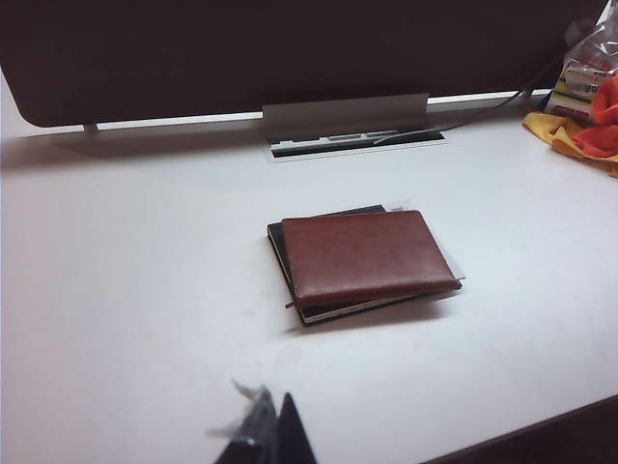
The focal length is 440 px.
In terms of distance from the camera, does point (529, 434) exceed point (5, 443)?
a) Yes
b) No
a) Yes
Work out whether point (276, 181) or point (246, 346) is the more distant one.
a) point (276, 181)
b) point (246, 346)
a) point (276, 181)
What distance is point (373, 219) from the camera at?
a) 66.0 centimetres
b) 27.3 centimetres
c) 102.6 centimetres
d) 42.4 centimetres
a) 66.0 centimetres
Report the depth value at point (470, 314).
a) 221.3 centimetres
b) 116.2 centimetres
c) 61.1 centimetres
c) 61.1 centimetres
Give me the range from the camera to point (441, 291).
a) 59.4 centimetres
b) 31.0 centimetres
a) 59.4 centimetres
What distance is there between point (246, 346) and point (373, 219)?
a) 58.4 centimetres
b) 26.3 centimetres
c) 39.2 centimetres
b) 26.3 centimetres
